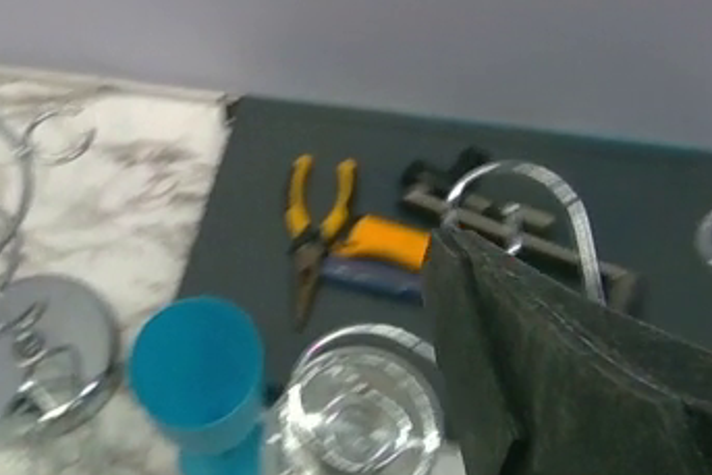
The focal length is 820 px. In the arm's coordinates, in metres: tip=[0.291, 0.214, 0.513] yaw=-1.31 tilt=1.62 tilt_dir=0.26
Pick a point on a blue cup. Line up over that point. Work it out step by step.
Blue cup: pixel (198, 353)
Where the gripper would land: below the image
Gap right in the image ≈ -0.057 m
Gap up in the image ≈ 0.190 m
Image right, in the arm's axes = (cos(yaw), sin(yaw)) = (cos(-1.31), sin(-1.31)) = (0.258, -0.966)
Image up, in the arm's axes = (-sin(yaw), cos(yaw)) = (0.966, 0.258)
Move = gap right × image right + gap up × image up = -0.057 × (0.258, -0.966) + 0.190 × (0.966, 0.258) = (0.169, 0.104) m
New position = tip + move = (0.291, 0.214) + (0.169, 0.104) = (0.460, 0.318) m
Length of the move = √(0.169² + 0.104²) = 0.198 m
Lined up before moving (within 0.02 m)? 0.198 ≥ 0.02, so no
